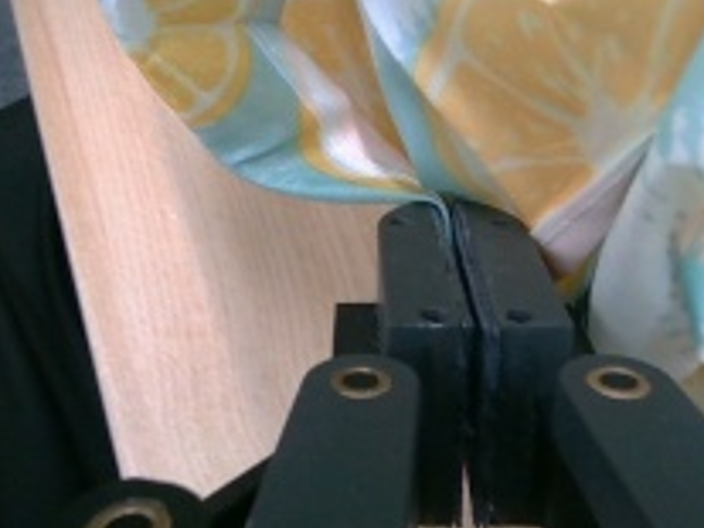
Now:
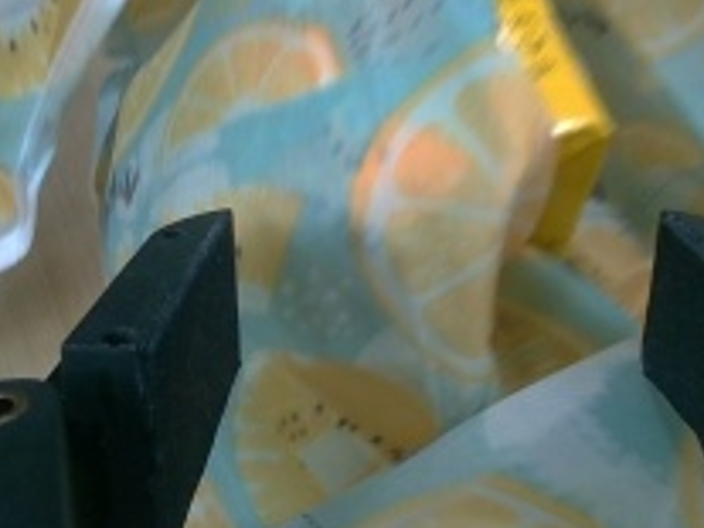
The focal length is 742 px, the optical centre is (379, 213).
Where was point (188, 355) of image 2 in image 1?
on the gripper
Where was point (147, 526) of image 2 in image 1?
on the gripper
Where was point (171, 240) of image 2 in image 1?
on the gripper
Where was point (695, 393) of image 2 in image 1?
on the gripper
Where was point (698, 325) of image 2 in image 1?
on the gripper
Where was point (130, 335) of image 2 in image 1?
on the gripper
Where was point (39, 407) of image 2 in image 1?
on the gripper
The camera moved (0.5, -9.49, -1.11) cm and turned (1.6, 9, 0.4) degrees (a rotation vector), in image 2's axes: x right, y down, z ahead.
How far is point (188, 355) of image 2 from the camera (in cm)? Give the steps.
In image 1: it moves with the camera, so can't triangulate
Depth ≈ 8.1 cm
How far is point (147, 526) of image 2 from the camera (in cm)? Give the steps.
In image 1: it moves with the camera, so can't triangulate
Depth ≈ 7.2 cm
